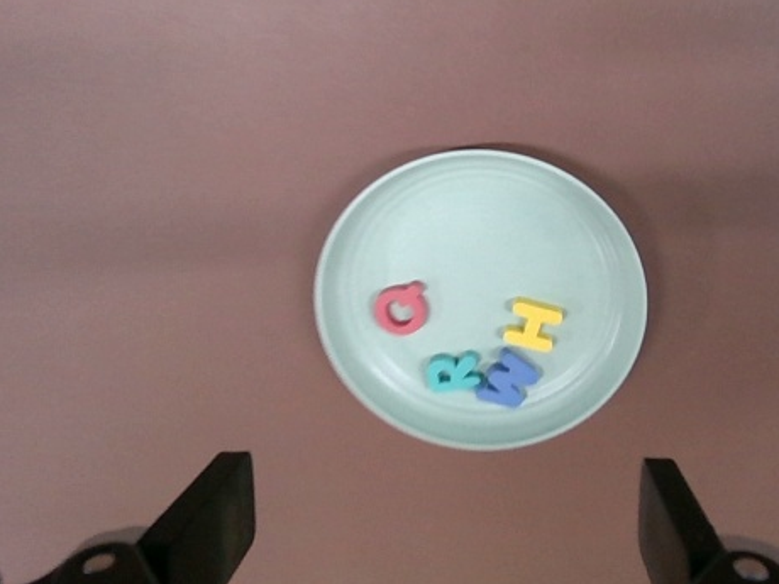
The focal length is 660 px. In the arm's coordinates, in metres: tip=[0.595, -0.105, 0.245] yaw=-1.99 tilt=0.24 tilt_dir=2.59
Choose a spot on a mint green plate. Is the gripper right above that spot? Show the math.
Mint green plate: at (493, 227)
Spot straight below the gripper: (483, 215)
Gap right in the image: about 0.006 m
Gap up in the image: about -0.008 m
Image right, in the arm's axes = (cos(yaw), sin(yaw)) = (cos(-1.99), sin(-1.99)) = (-0.407, -0.913)
Image up, in the arm's axes = (-sin(yaw), cos(yaw)) = (0.913, -0.407)
Move = gap right * image right + gap up * image up = 0.006 * (-0.407, -0.913) + (-0.008) * (0.913, -0.407) = (-0.010, -0.002) m
New position = tip + move = (0.595, -0.105) + (-0.010, -0.002) = (0.585, -0.107) m
Length of the move = sqrt((-0.010)^2 + (-0.002)^2) = 0.010 m
Lined up (within 0.02 m)? 0.010 < 0.02, so yes
